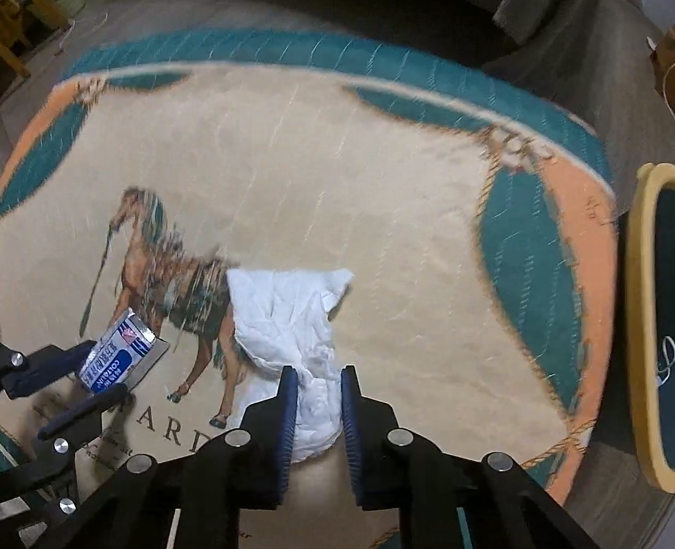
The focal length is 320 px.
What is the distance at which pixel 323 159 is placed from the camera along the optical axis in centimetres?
16.4

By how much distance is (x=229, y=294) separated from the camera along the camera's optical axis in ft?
0.492

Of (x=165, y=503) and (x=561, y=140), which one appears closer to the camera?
(x=165, y=503)

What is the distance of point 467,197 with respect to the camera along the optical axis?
155 millimetres

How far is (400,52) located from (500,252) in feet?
0.467

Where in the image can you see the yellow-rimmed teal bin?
(642, 324)

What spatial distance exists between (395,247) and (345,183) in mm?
42

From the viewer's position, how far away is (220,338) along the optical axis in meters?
0.145

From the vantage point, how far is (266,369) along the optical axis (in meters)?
0.139

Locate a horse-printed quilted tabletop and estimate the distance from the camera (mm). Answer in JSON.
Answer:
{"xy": [375, 178], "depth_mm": 160}

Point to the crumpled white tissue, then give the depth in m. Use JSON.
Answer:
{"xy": [287, 314], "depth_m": 0.144}

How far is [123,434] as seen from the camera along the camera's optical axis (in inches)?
5.19

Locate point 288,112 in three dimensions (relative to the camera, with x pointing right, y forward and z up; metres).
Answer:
(-0.027, 0.170, 0.095)

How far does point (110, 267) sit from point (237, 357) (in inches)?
3.87

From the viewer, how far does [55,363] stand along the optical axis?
0.108m

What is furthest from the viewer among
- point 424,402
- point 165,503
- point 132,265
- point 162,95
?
point 162,95

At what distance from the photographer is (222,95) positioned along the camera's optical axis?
17.4 cm

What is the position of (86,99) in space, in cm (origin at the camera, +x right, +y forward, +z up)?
(-20.9, 18.1, 15.7)

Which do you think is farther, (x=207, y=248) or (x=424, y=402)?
(x=207, y=248)

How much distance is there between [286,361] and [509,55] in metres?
0.544
